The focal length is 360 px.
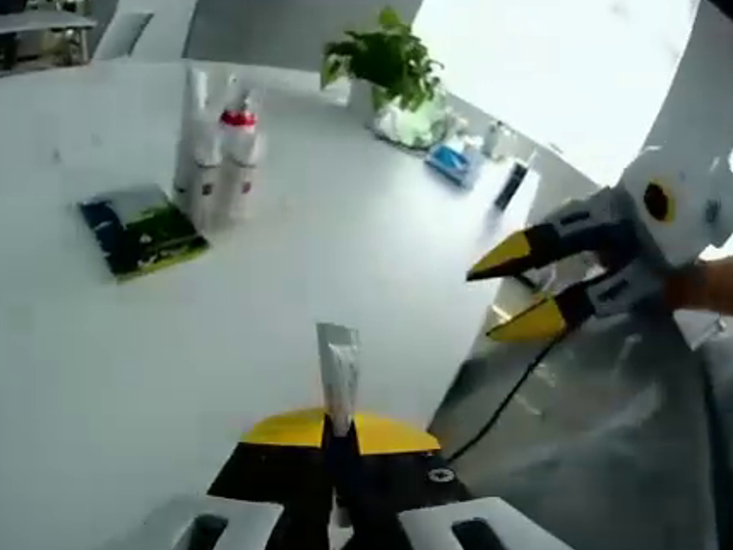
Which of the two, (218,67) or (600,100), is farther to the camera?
(600,100)

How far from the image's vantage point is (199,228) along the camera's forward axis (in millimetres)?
386

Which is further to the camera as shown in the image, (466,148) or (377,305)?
(466,148)

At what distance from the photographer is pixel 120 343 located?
24.2 centimetres

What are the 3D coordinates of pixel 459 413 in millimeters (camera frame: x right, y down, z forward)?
(94, 138, 336)

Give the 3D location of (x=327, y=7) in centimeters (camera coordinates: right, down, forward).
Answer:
(-26.6, -205.0, 224.1)

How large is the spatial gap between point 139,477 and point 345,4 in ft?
9.716

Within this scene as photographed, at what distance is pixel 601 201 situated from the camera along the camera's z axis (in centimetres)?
21.4

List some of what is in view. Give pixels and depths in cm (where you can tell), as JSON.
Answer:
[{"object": "potted plant", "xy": [384, 62], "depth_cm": 94.7}, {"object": "small clear sachet", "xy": [338, 362]}, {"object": "white table", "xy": [11, 353]}]

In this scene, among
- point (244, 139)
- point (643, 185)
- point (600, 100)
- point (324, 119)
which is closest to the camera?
point (643, 185)

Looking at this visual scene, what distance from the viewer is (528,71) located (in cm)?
195.4

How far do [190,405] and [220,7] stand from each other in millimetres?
3635

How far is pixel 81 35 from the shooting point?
4.885ft

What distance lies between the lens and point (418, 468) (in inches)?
3.09

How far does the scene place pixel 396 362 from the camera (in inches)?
14.04

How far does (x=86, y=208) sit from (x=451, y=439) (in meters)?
0.460

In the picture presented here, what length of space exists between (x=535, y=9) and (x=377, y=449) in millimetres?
2685

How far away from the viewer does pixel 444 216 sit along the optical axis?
2.286 ft
